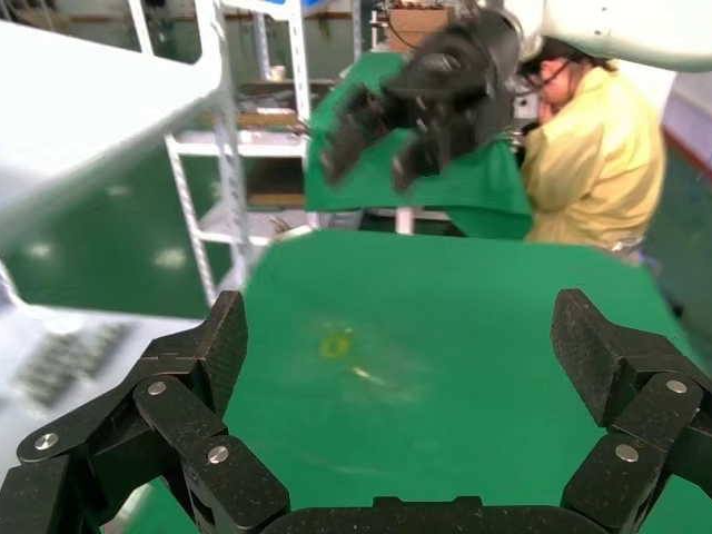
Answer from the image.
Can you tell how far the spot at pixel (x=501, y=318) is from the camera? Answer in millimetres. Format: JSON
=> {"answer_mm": 654}
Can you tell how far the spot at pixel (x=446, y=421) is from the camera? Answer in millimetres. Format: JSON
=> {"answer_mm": 519}
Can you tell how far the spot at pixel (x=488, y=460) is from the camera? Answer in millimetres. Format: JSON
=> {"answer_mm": 478}
